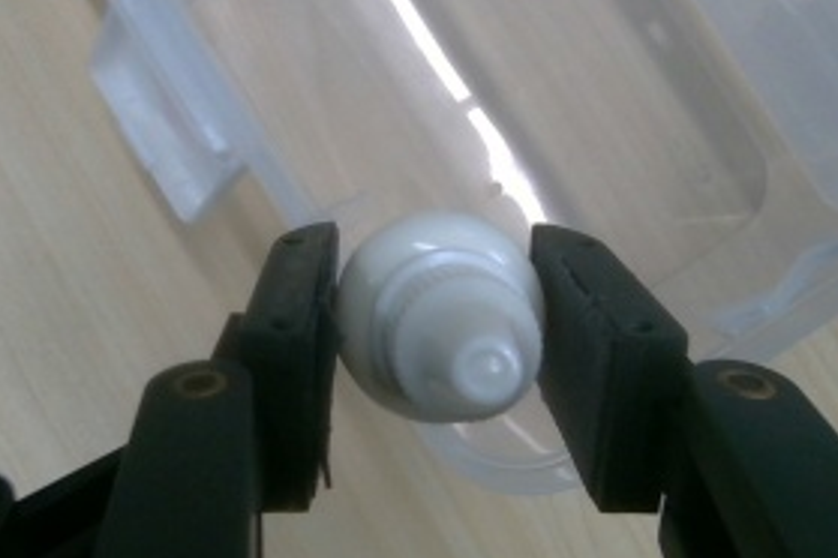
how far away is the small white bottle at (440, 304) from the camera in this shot 8.0 cm
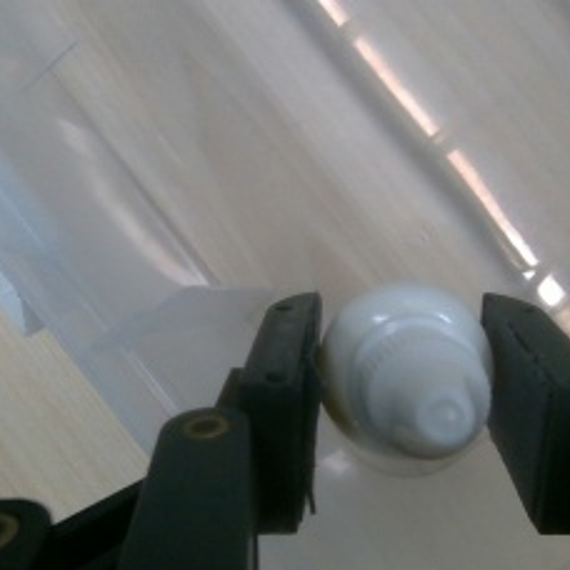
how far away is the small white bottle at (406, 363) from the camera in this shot 8.1 cm
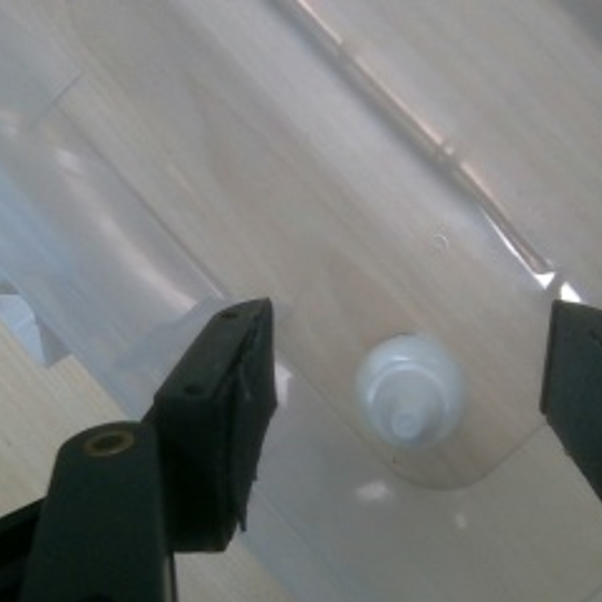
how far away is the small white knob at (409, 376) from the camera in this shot 20.1 cm
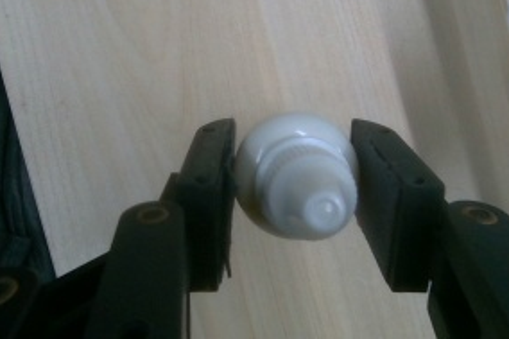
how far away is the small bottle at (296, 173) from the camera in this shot 8.0 cm
